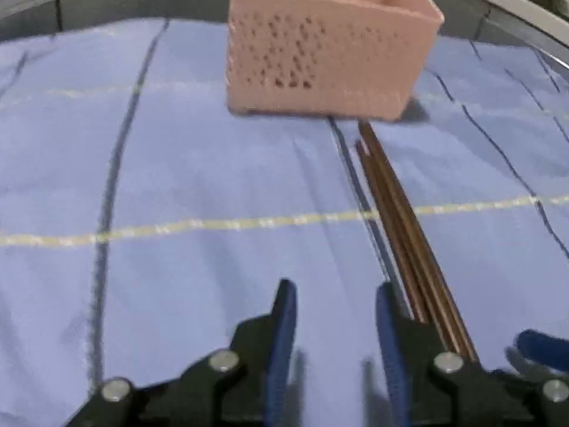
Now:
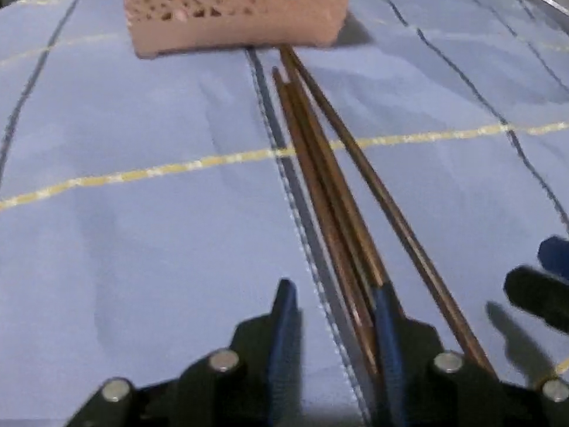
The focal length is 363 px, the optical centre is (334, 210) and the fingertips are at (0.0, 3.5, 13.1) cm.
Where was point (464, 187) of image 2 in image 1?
[501, 251]
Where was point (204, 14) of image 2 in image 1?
[297, 85]
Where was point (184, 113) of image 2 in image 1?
[285, 173]
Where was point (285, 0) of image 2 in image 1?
[366, 81]
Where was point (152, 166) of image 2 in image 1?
[264, 216]
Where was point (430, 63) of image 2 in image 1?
[474, 140]
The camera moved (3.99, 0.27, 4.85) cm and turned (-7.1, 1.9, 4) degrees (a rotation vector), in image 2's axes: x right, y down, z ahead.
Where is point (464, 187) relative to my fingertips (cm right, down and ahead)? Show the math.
Same point in image 1: (501, 251)
Lens distortion: too large to triangulate
Depth by eye ~ 19.8 cm
Right of the camera ~ 7.4 cm
Down from the camera ~ -1.3 cm
Offset = (right, down, depth) - fingertips = (7.4, -1.3, 19.8) - (0.0, 3.5, 13.1) = (7.4, -4.8, 6.7) cm
If I closed now, would that point be between the fingertips? no
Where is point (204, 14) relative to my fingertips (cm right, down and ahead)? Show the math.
Same point in image 1: (297, 85)
Lens distortion: too large to triangulate
Depth by eye ~ 20.1 cm
Right of the camera ~ -8.5 cm
Down from the camera ~ -12.8 cm
Offset = (right, down, depth) - fingertips = (-8.5, -12.8, 20.1) - (0.0, 3.5, 13.1) = (-8.5, -16.3, 7.0) cm
If I closed now, would that point be between the fingertips? no
